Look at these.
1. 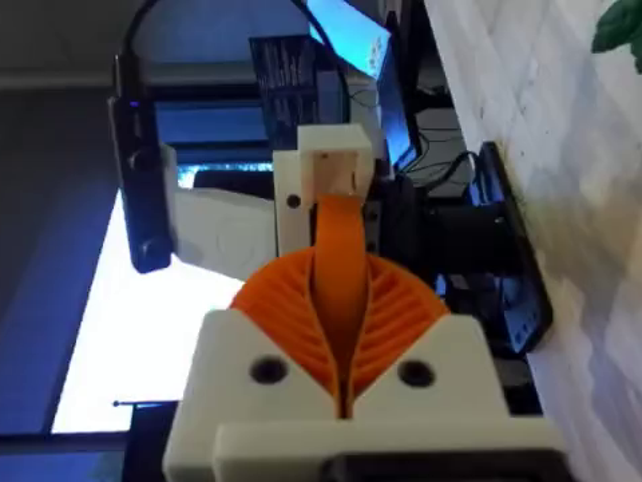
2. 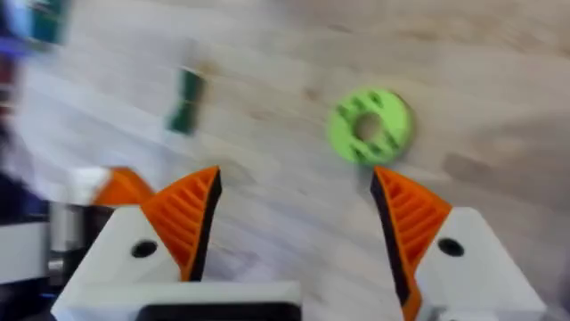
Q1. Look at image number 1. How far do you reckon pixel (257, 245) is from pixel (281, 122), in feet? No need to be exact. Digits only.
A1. 6

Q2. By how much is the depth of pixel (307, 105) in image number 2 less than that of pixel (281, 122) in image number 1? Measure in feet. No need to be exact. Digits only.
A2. 6

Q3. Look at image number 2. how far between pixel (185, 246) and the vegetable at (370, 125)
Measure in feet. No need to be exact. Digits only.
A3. 1

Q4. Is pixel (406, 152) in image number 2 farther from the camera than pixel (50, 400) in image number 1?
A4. No

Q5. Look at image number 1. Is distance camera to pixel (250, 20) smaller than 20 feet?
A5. Yes

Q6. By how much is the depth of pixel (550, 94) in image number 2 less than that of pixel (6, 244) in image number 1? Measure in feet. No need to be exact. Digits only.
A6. 8

